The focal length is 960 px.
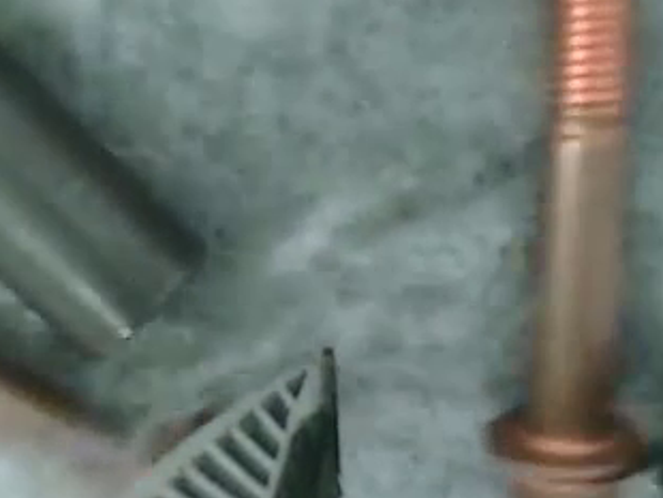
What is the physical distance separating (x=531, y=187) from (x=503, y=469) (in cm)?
3.5

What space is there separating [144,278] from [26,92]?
0.074 ft

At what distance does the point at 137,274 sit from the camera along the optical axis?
10.8 centimetres

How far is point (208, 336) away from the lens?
4.56 inches

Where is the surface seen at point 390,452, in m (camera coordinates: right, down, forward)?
(0.007, 0.025, 0.118)

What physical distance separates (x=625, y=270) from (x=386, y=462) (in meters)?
0.038

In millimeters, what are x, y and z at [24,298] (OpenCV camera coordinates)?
(-33, 5, 111)

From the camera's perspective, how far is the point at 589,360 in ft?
0.352

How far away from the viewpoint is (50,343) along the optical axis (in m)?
0.119

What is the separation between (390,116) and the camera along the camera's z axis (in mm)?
105

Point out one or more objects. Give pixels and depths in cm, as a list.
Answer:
- bolt [582,184]: 10.3 cm

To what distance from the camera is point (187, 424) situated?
0.120 m

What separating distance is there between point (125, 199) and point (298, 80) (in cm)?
2.3

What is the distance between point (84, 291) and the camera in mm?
108

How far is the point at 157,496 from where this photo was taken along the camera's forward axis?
3.95 inches
